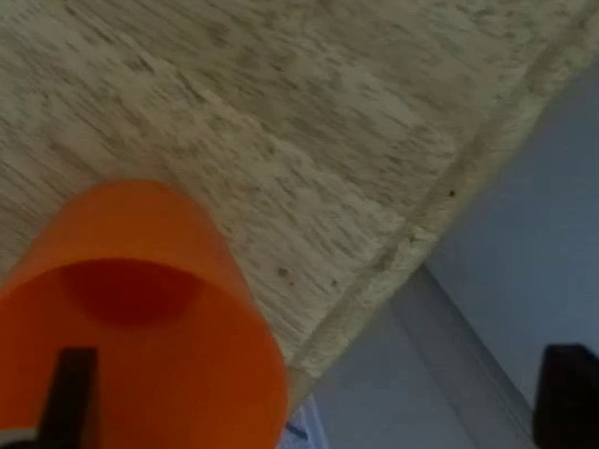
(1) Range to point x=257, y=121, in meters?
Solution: 0.25 meters
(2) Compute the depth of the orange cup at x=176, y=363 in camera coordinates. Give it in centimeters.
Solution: 23 centimeters
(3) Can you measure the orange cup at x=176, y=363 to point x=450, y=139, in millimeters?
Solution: 105 millimeters
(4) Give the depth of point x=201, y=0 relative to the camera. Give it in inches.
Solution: 9 inches
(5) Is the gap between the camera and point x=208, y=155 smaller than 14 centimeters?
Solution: no
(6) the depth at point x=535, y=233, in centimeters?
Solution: 58 centimeters
